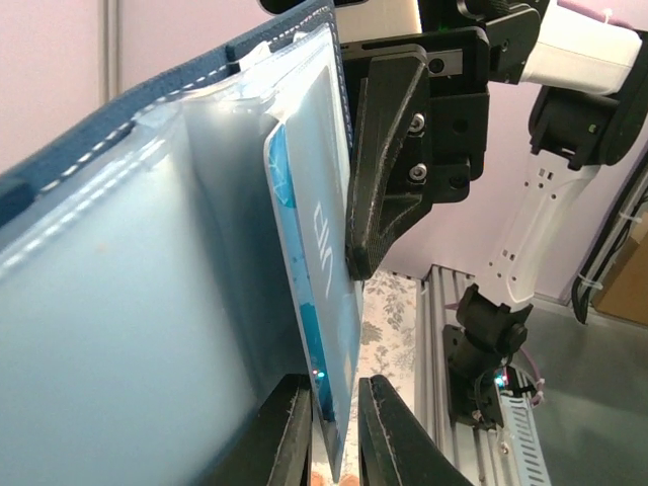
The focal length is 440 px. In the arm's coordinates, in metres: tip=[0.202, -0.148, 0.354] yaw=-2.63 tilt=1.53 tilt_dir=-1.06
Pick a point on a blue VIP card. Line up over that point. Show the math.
Blue VIP card: at (307, 179)
Where the gripper would land: (337, 400)
Gap right in the picture ~ -0.015 m
Gap up in the picture ~ 0.014 m
Picture right, in the arm's axes = (cos(yaw), sin(yaw)) = (cos(-2.63), sin(-2.63)) = (-0.872, -0.490)
Picture up, in the arm's axes = (-sin(yaw), cos(yaw)) = (0.490, -0.872)
Move = gap right * picture right + gap up * picture up = -0.015 * (-0.872, -0.490) + 0.014 * (0.490, -0.872) = (0.020, -0.005) m
Goal = tip + move = (0.202, -0.148) + (0.020, -0.005) = (0.222, -0.153) m
Length of the move = sqrt(0.020**2 + (-0.005)**2) = 0.021 m
Lined up before moving (within 0.02 m)? 0.021 >= 0.02, so no
